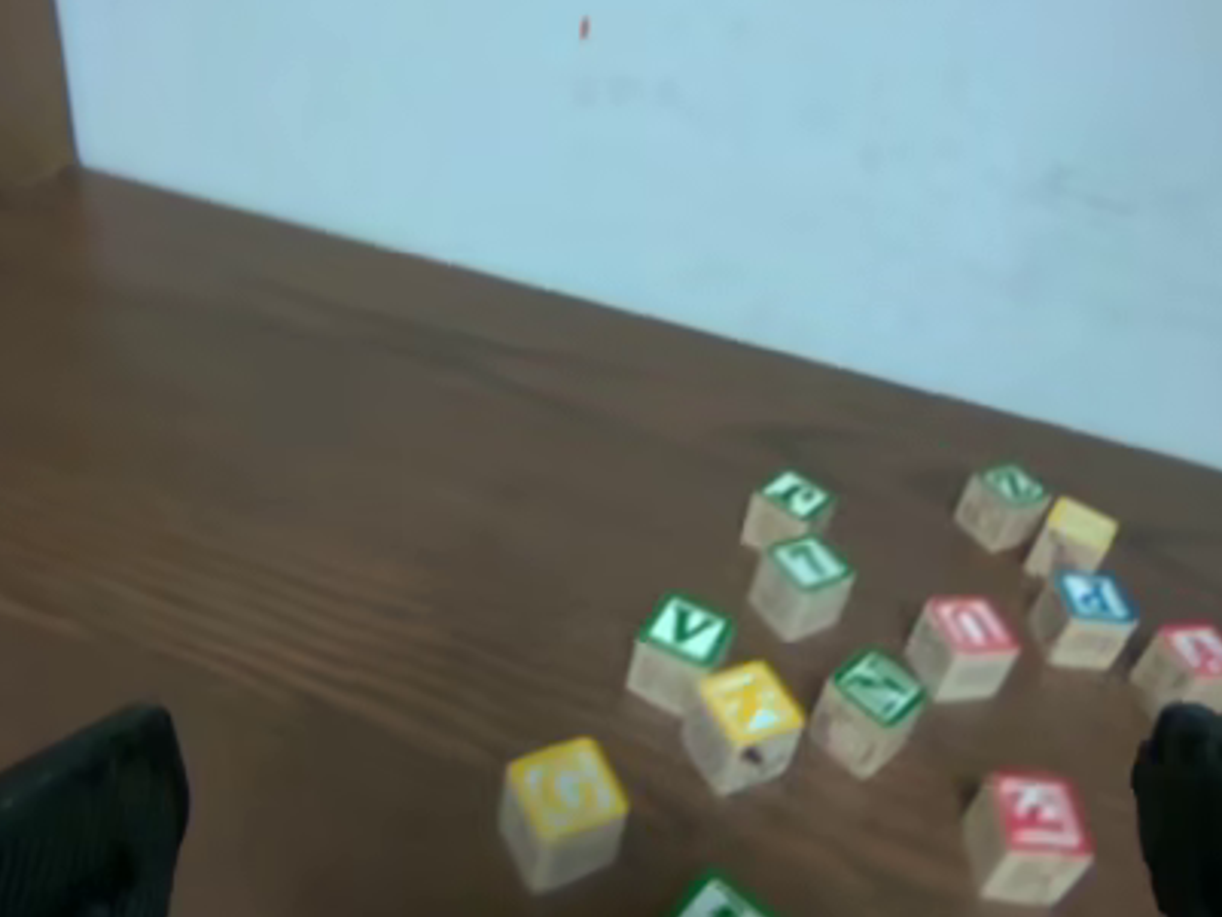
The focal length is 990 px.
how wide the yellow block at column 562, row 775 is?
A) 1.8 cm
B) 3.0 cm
B
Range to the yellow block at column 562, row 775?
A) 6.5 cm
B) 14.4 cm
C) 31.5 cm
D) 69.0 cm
C
